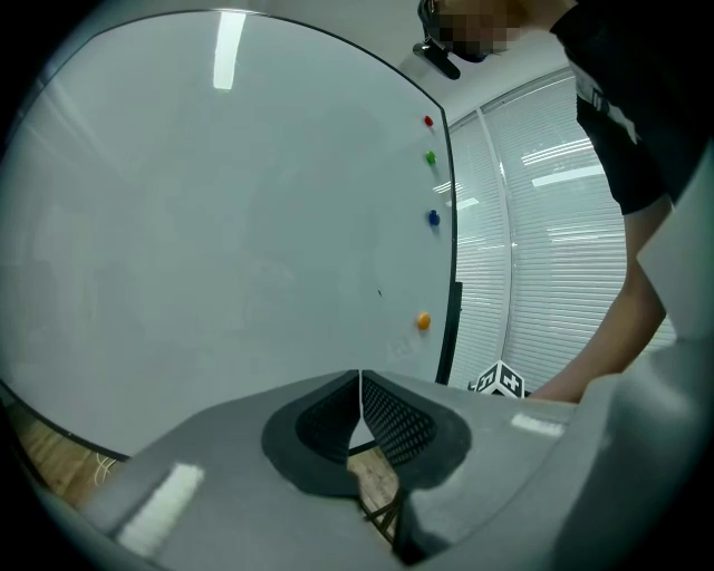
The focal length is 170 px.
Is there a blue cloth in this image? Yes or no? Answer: no
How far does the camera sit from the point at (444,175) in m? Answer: about 0.300m
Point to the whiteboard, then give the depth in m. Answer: (222,222), 0.138m
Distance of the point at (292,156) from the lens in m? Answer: about 0.163m
